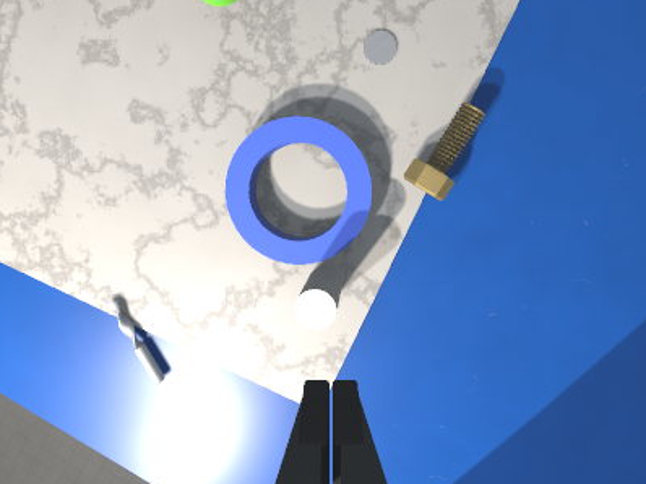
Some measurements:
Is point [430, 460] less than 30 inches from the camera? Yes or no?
yes
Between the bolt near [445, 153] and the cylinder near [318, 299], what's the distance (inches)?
5.5 inches
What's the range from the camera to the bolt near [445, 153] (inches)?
13.5 inches
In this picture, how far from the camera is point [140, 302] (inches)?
16.2 inches
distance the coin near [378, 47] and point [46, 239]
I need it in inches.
12.8 inches
